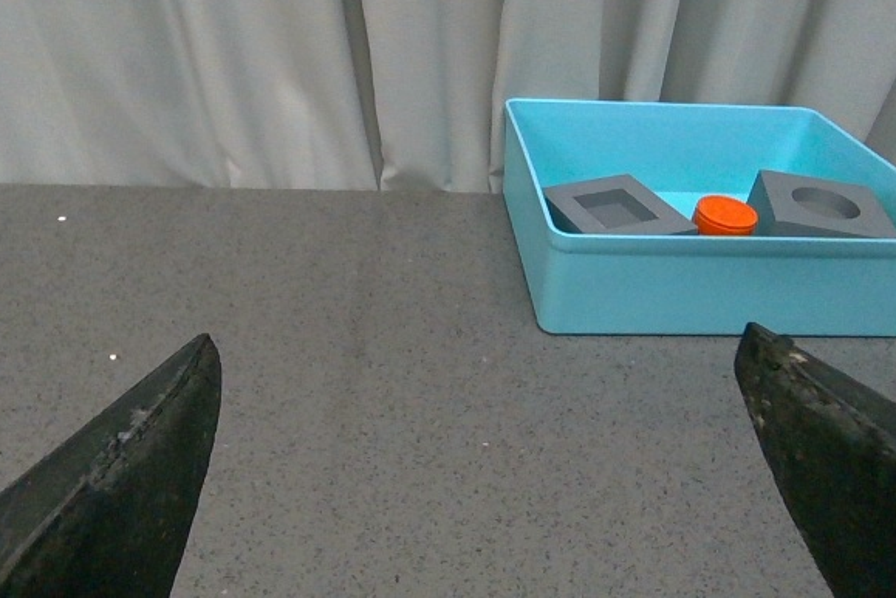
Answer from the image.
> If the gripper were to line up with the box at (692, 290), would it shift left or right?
Right.
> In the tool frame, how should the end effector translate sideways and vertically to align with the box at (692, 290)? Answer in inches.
7.7 inches right, then 7.6 inches down.
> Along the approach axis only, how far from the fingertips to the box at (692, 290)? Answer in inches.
11.5 inches.
